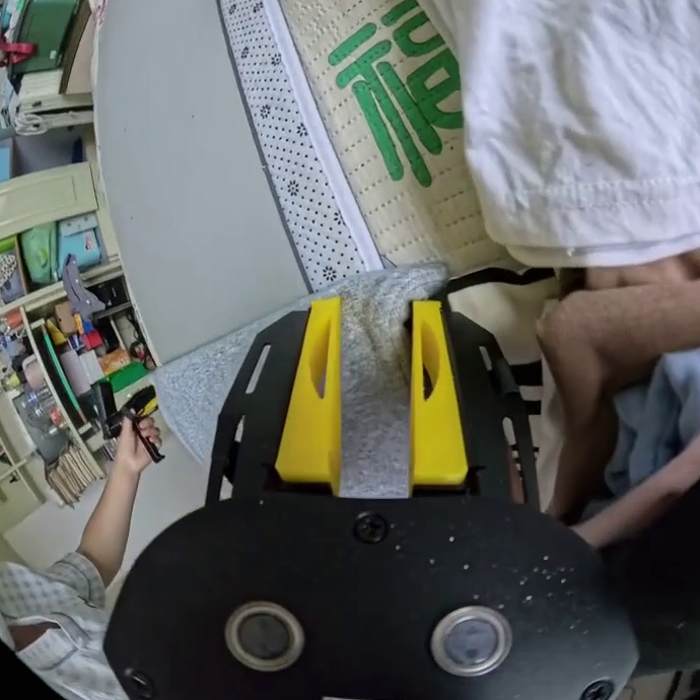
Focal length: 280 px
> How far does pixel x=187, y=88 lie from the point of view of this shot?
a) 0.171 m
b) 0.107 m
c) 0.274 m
a
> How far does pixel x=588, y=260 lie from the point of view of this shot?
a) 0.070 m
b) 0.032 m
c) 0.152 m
a
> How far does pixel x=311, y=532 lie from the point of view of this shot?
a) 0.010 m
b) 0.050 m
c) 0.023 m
b
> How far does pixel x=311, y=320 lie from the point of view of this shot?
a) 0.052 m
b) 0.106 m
b
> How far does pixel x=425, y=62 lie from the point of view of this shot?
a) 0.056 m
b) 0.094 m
b
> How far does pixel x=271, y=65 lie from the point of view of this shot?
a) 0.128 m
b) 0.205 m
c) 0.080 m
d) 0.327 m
a
